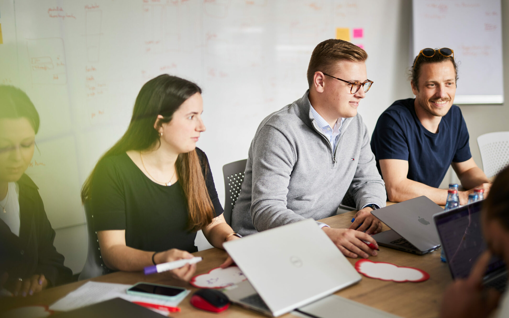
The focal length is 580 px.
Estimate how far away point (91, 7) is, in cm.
138.4
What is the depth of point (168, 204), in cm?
168.0
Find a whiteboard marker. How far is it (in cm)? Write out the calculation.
Position in the image: (170, 265)
Edge pixels: (143, 271), (202, 258)
Size in pixels = √((202 − 143)² + (271 − 258)²) = 60 px
Physical size ≈ 14.0 cm
Depth = focal length × physical size ÷ size in pixels = 580 × 14.0 ÷ 60 = 135.3 cm
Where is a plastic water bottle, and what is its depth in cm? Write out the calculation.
Position in the image: (448, 206)
Edge pixels: (442, 261), (454, 183)
Size in pixels = √((454 − 442)² + (261 − 183)²) = 79 px
Physical size ≈ 21.8 cm
Depth = focal length × physical size ÷ size in pixels = 580 × 21.8 ÷ 79 = 160.1 cm
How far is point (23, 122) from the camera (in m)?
1.232
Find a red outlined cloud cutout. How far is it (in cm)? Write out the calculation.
Position in the image: (390, 271)
Edge pixels: (355, 266), (429, 277)
Size in pixels = √((429 − 355)² + (277 − 266)²) = 75 px
Physical size ≈ 18.2 cm
Depth = focal length × physical size ÷ size in pixels = 580 × 18.2 ÷ 75 = 140.7 cm
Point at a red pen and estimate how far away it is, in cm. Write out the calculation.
Position in the image: (158, 307)
Edge pixels: (132, 301), (179, 311)
Size in pixels = √((179 − 132)² + (311 − 301)²) = 48 px
Physical size ≈ 10.4 cm
Depth = focal length × physical size ÷ size in pixels = 580 × 10.4 ÷ 48 = 125.7 cm
